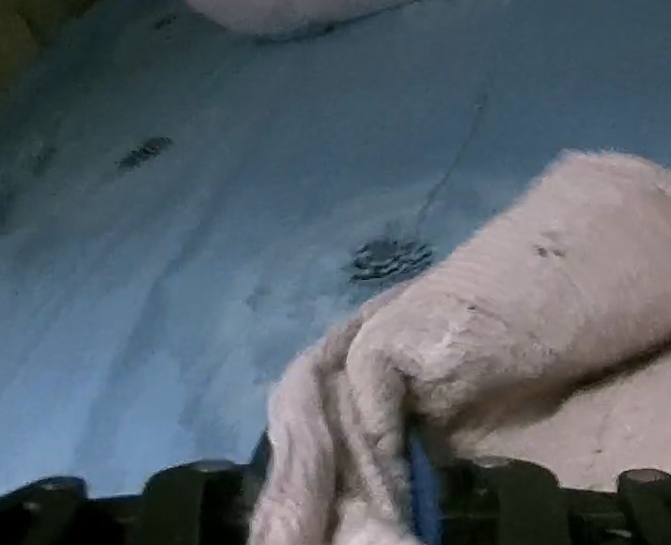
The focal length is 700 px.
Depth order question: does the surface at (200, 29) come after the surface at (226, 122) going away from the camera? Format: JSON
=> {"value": true}
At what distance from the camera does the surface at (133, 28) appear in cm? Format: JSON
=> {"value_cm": 122.6}
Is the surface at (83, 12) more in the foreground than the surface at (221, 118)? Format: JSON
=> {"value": false}
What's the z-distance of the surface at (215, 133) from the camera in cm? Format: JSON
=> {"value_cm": 60.5}
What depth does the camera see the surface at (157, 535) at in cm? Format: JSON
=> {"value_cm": 7.7}
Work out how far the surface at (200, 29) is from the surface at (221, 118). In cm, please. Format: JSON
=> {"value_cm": 45.1}
